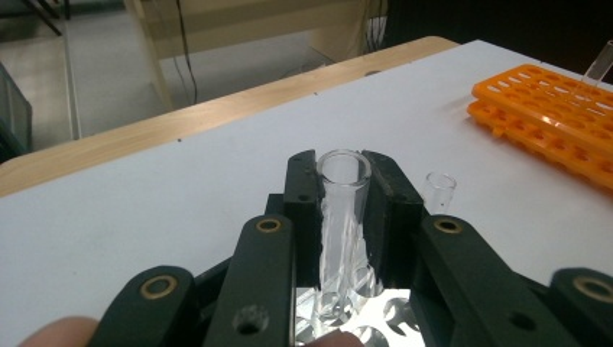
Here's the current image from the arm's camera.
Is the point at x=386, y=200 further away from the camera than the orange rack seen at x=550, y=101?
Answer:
no
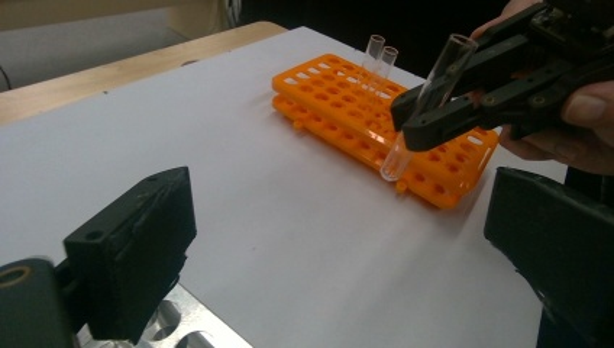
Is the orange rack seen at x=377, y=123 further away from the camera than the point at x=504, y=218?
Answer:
yes
